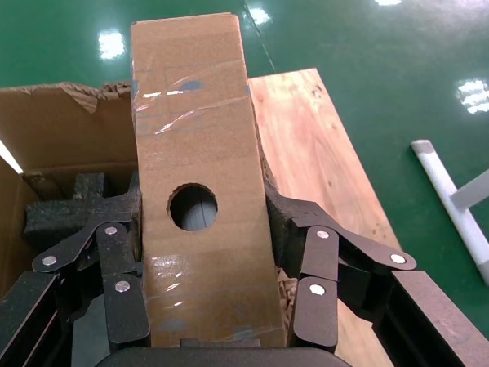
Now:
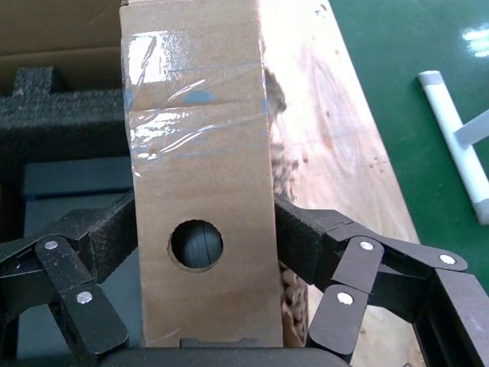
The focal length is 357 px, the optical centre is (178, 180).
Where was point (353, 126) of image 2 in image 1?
[353, 193]
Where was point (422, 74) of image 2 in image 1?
[414, 143]
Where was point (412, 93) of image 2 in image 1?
[407, 161]
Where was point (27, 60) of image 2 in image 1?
[84, 169]
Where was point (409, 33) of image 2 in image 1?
[399, 106]
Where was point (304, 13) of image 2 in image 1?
[302, 92]
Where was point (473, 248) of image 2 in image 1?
[482, 308]
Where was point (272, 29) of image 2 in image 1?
[274, 108]
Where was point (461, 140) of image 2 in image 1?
[458, 204]
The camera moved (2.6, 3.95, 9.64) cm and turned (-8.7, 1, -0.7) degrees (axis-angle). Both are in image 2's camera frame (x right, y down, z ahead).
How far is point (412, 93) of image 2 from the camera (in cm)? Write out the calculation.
In image 1: (407, 161)
Lens distortion: small
With the camera's turn undone = (407, 161) rotated by (8.7, -1, 0.7) degrees = (403, 109)
Disparity in y = 109 - 93 = 16 px
Pixels from centre = 109 - 180 = -71 px
Depth = (focal length * move down - pixels from centre * move ahead) / disparity = (357 * 3.95 - (-71) * 9.64) / 16 = (1410.15 - (-684.44)) / 16 = 2094.59 / 16 = 130.9 cm
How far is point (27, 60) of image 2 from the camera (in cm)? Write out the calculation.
In image 1: (84, 169)
Lens distortion: small
With the camera's turn undone = (84, 169) rotated by (8.7, -1, 0.7) degrees = (76, 113)
Disparity in y = 113 - 60 = 53 px
Pixels from centre = 113 - 180 = -67 px
Depth = (focal length * move down - pixels from centre * move ahead) / disparity = (357 * 3.95 - (-67) * 9.64) / 53 = (1410.15 - (-645.88)) / 53 = 2056.03 / 53 = 38.8 cm
